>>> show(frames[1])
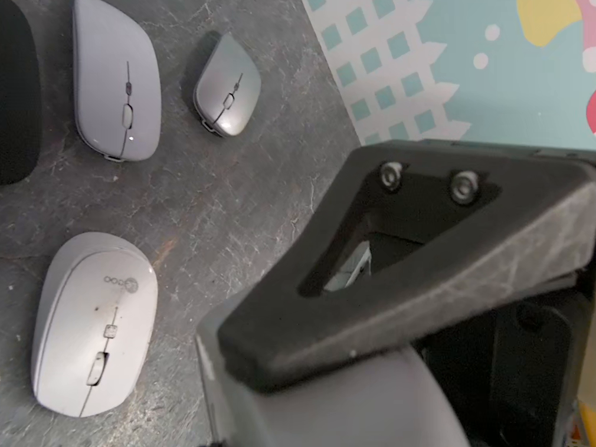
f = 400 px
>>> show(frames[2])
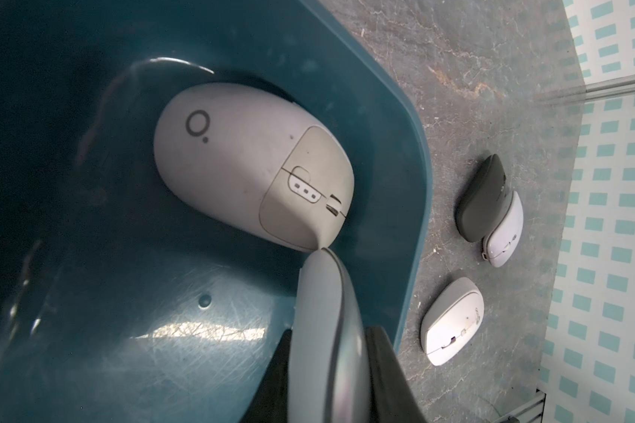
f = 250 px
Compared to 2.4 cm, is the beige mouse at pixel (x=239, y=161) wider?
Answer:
yes
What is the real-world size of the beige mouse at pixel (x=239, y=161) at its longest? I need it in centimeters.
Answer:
about 9.7 cm
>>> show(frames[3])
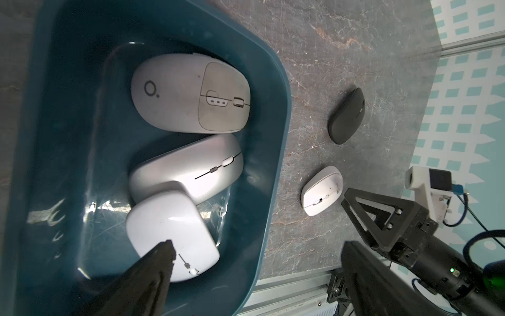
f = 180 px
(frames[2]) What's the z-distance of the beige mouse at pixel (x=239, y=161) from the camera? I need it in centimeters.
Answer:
about 10.4 cm
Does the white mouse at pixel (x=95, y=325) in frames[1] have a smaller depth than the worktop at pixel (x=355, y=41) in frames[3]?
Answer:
yes
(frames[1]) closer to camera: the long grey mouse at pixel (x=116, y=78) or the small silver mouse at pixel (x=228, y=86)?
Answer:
the long grey mouse
